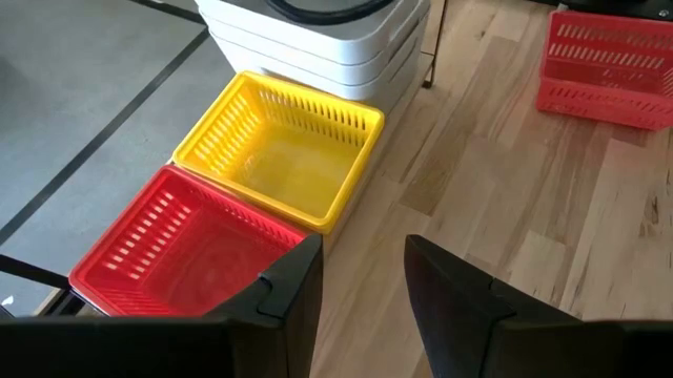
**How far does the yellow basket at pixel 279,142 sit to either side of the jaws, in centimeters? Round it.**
8 cm to the left

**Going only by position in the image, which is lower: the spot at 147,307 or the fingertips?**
the spot at 147,307

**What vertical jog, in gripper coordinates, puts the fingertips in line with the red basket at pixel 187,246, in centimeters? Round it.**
12 cm down

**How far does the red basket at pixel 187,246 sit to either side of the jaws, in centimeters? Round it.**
17 cm to the left

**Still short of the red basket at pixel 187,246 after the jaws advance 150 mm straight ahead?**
yes

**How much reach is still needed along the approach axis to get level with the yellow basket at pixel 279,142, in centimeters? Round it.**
30 cm

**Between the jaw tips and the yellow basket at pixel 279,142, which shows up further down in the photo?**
the jaw tips

